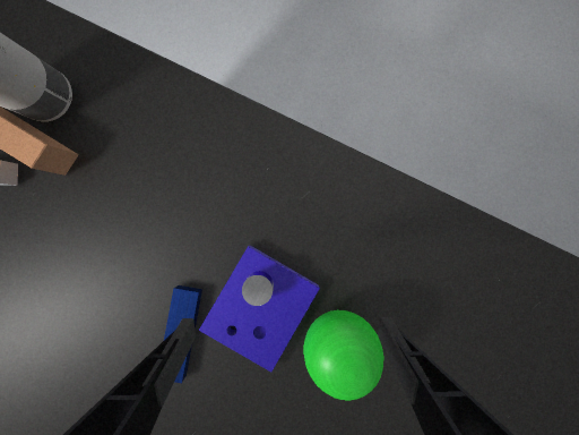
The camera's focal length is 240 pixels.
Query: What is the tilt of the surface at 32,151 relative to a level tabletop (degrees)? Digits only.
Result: 1
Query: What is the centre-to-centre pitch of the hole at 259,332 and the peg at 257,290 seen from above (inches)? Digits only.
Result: 1.8
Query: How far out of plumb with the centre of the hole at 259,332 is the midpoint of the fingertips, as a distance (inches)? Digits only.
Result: 2.0
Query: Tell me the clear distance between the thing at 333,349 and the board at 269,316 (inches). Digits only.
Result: 0.4
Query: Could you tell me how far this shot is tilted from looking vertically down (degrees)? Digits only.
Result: 2
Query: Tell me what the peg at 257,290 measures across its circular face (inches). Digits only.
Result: 1.1
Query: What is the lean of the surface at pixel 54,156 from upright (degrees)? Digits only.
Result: 0
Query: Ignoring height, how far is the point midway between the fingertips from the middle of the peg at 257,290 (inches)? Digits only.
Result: 1.0
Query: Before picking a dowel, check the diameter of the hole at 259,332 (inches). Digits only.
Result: 0.5
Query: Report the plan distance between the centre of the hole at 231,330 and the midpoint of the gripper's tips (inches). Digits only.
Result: 2.6
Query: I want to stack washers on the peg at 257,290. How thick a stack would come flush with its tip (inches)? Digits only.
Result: 0.7
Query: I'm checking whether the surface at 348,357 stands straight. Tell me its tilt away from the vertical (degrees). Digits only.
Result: 67
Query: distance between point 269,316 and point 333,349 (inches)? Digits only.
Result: 2.7
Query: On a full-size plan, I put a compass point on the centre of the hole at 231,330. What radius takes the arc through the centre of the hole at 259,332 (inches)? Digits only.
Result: 1.0
